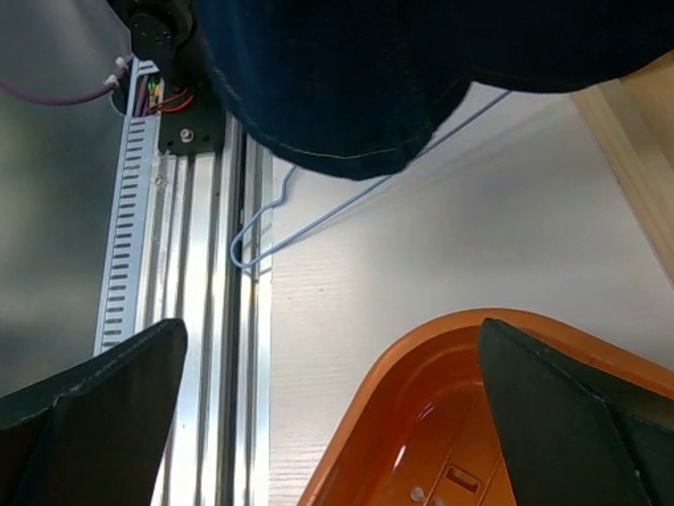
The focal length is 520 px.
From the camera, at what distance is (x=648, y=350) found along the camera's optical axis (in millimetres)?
385

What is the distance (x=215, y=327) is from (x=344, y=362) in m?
0.122

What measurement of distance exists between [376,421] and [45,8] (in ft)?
2.200

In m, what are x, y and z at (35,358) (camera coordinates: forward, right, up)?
(0.487, -0.288, -0.100)

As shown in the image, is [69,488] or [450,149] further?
[450,149]

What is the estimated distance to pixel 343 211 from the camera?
0.477 meters

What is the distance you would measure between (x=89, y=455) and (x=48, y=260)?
19.62 inches

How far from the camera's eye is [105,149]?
21.97 inches

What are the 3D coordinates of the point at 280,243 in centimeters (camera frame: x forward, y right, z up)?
(47.9, -5.2, 0.9)

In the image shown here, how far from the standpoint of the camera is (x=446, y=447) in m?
0.373

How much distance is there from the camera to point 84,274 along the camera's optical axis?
0.508 meters

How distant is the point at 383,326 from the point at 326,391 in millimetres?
71

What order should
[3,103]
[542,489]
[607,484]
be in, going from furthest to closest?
[3,103] > [542,489] > [607,484]

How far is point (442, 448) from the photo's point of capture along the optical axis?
0.374m

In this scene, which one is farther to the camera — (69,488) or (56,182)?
(56,182)

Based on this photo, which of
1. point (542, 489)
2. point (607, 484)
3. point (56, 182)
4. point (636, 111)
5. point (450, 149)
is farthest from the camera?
point (56, 182)

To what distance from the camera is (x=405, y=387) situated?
0.305 metres

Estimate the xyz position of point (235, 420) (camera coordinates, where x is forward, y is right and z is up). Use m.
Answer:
(0.430, -0.085, -0.140)

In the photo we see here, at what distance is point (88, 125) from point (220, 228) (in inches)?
8.61

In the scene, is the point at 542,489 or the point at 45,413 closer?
the point at 45,413

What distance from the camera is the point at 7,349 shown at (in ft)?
1.629

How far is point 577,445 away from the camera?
88 millimetres
